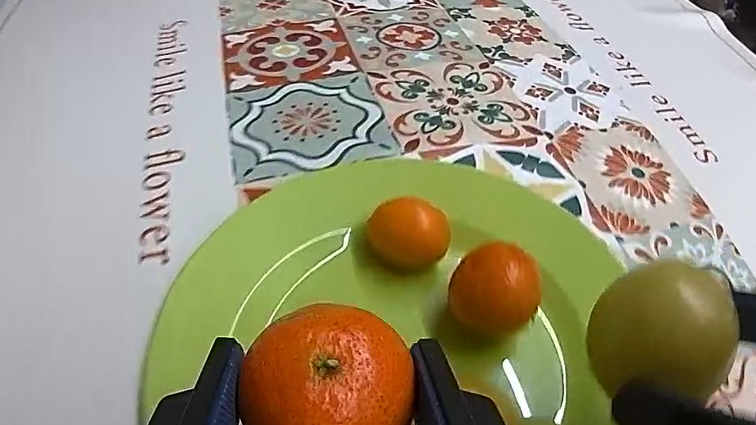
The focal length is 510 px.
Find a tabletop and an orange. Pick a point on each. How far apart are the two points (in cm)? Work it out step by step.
Tabletop: pixel (29, 192), depth ≈ 28.7 cm
Orange: pixel (328, 389), depth ≈ 9.8 cm
Offset across the image ≈ 20.0 cm
Depth offset = 28.7 − 9.8 = 18.9 cm
Straight-line distance = √(offset across the image² + depth offset²) = √(20.0² + 18.9²) = 27.5 cm
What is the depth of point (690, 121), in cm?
31.8
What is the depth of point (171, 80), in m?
0.356
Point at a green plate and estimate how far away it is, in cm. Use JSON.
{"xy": [201, 290], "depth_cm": 21.3}
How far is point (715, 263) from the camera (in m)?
0.232
